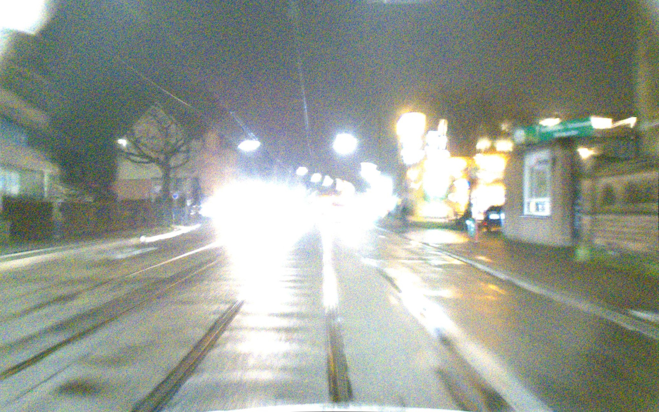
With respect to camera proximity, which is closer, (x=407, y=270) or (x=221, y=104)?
(x=407, y=270)

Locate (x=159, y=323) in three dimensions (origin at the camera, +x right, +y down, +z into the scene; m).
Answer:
(-2.32, 1.52, 7.32)

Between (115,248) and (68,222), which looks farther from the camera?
(68,222)

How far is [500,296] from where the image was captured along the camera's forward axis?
9935mm

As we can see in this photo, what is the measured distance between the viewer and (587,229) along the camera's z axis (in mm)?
13887

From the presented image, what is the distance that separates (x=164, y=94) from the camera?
30.5 m

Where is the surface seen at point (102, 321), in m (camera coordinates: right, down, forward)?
(-3.21, 1.56, 7.63)

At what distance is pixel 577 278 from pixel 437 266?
13.5 ft

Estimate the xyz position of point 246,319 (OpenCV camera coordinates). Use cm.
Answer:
(-121, 153, 760)

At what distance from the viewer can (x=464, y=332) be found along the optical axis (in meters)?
6.96

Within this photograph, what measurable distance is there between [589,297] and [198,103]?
26.5 meters

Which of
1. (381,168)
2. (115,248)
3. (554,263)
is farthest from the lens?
(381,168)

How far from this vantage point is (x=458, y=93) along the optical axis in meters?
37.5

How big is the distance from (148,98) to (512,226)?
20524 mm

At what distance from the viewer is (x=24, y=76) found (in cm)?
3975

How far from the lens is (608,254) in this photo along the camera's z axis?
13.0 m

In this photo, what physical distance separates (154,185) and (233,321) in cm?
6276

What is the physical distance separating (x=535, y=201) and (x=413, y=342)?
16209 mm

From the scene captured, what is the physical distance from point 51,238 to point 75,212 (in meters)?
2.96

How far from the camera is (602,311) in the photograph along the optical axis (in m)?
8.25

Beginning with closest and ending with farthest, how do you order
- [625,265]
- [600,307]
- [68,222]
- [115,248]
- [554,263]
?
[600,307] < [625,265] < [554,263] < [115,248] < [68,222]

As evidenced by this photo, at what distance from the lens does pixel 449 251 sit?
739 inches

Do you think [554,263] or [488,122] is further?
[488,122]
